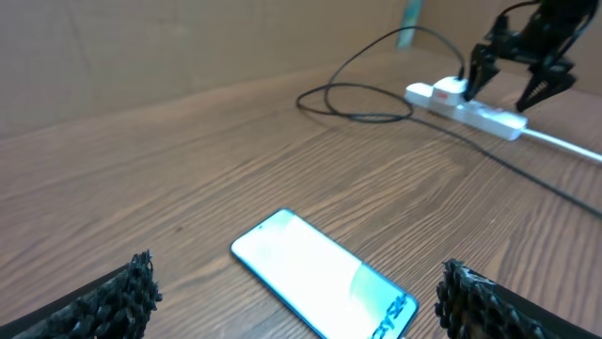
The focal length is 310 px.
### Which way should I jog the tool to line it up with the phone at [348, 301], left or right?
Right

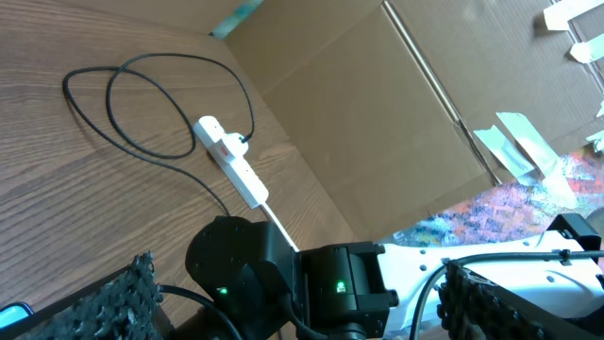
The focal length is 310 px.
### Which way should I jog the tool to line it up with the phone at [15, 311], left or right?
Left

